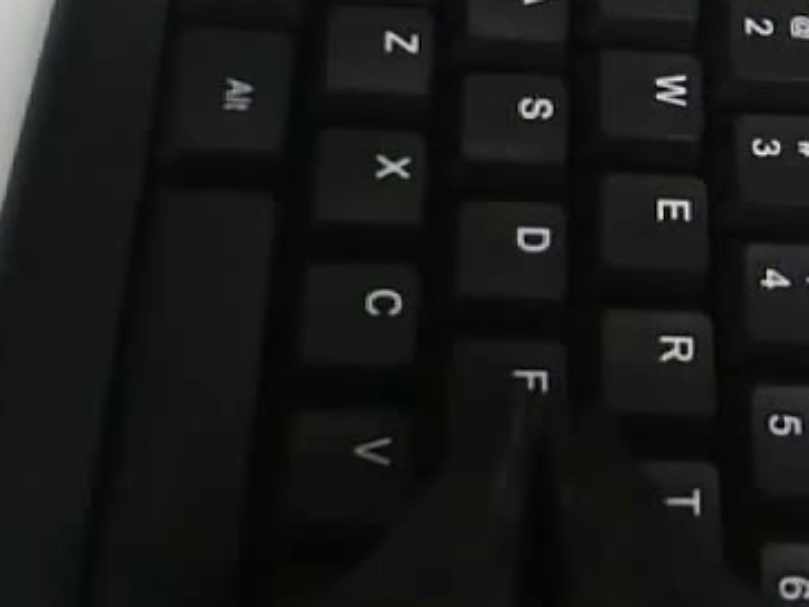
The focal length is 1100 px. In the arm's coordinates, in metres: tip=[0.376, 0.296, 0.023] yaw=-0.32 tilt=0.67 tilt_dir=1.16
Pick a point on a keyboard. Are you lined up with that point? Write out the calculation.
Keyboard: pixel (393, 72)
Spot straight below the gripper: (524, 541)
Offset right in the image ~ -0.019 m
Offset up in the image ~ 0.061 m
Image right, in the arm's axes = (cos(yaw), sin(yaw)) = (cos(-0.32), sin(-0.32)) = (0.949, -0.315)
Image up, in the arm's axes = (-sin(yaw), cos(yaw)) = (0.315, 0.949)
Move = offset right * image right + offset up * image up = -0.019 * (0.949, -0.315) + 0.061 * (0.315, 0.949) = (0.001, 0.064) m
Goal = tip + move = (0.376, 0.296) + (0.001, 0.064) = (0.377, 0.360) m
Distance to move = sqrt(0.001**2 + 0.064**2) = 0.064 m
Lined up (within 0.02 m)? 0.064 >= 0.02, so no
